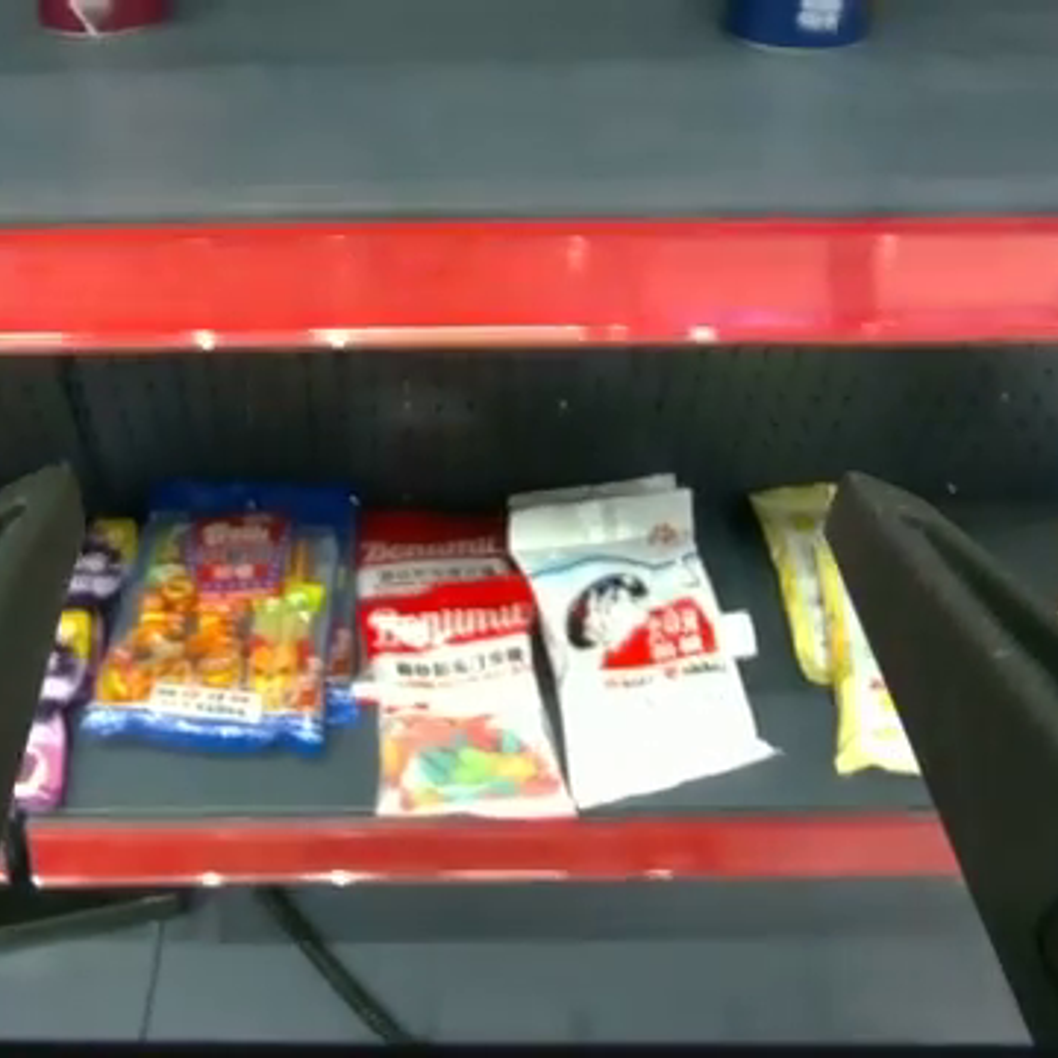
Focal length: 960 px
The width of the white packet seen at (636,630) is 13 centimetres.
